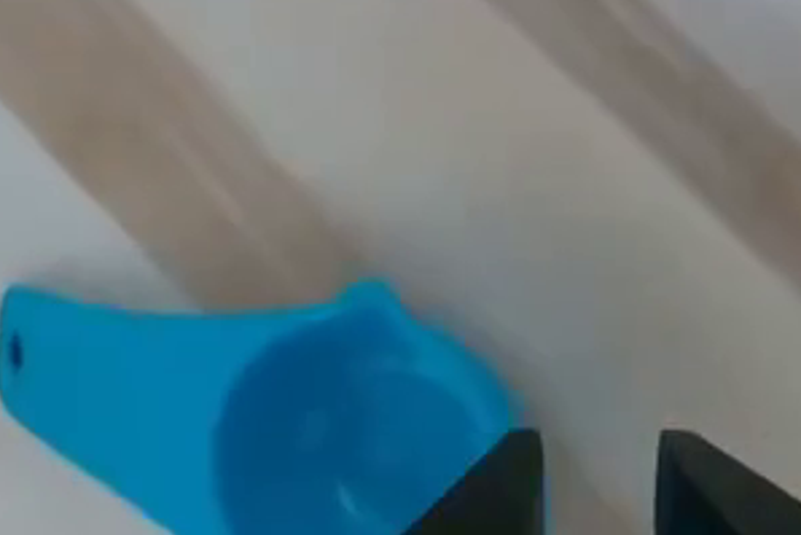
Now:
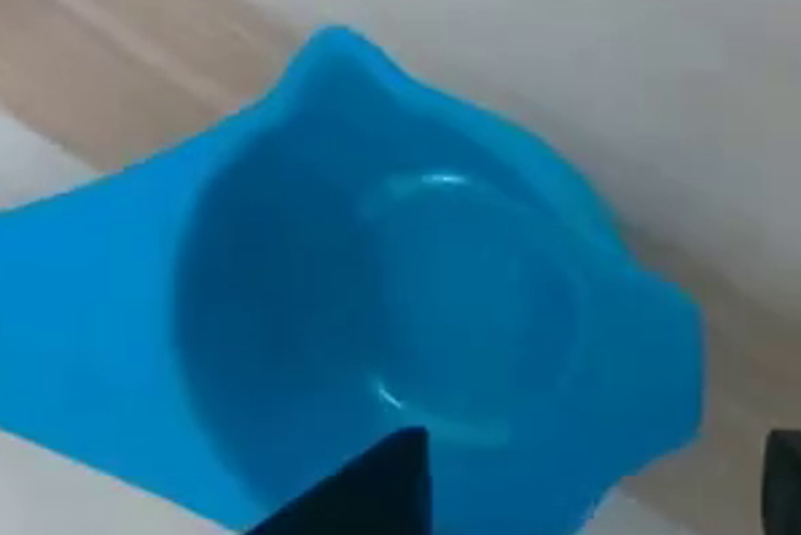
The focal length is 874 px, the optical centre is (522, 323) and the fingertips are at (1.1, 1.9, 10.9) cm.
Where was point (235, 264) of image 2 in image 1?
[269, 397]
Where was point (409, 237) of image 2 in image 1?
[389, 400]
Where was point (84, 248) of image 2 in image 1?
[172, 363]
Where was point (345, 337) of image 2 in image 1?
[327, 453]
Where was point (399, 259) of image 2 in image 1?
[377, 411]
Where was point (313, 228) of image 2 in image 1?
[325, 382]
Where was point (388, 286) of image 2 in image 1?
[365, 426]
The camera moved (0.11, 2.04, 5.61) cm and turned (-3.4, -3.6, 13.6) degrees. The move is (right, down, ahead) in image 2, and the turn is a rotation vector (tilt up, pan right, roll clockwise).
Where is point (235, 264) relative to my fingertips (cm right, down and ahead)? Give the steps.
Same point in image 1: (269, 397)
Lens distortion: small
With the camera's turn undone = (269, 397) rotated by (3.4, 3.6, -13.6) degrees = (346, 394)
Shift in y = 394 - 264 = 130 px
Pixels from centre = 394 - 323 = 71 px
Depth = (focal length · move down - pixels from centre · move ahead) / shift = (874 · 2.04 - 71 · 5.61) / 130 = (1782.96 - 398.31) / 130 = 1384.65 / 130 = 10.7 cm
Right of the camera = (x - centre x) · depth / focal length = (235 - 522) · 10.7 / 874 = -3.5 cm
Down from the camera = (y - centre y) · depth / focal length = (264 - 323) · 10.7 / 874 = -0.7 cm
Offset = (right, down, depth) - fingertips = (-3.5, -0.7, 10.7) - (1.1, 1.9, 10.9) = (-4.6, -2.6, -0.2) cm
If I closed now, would that point be between the fingertips? no
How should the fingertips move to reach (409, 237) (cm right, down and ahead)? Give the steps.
Same point in image 1: (389, 400)
Lens distortion: small
With the camera's turn undone = (389, 400) rotated by (3.4, 3.6, -13.6) degrees = (460, 370)
Shift in y = 370 - 237 = 133 px
Pixels from centre = 370 - 323 = 47 px
Depth = (focal length · move down - pixels from centre · move ahead) / shift = (874 · 2.04 - 47 · 5.61) / 133 = (1782.96 - 263.67) / 133 = 1519.29 / 133 = 11.4 cm
Right of the camera = (x - centre x) · depth / focal length = (409 - 522) · 11.4 / 874 = -1.5 cm
Down from the camera = (y - centre y) · depth / focal length = (237 - 323) · 11.4 / 874 = -1.1 cm
Offset = (right, down, depth) - fingertips = (-1.5, -1.1, 11.4) - (1.1, 1.9, 10.9) = (-2.6, -3.0, 0.5) cm
If I closed now, would that point be between the fingertips? no
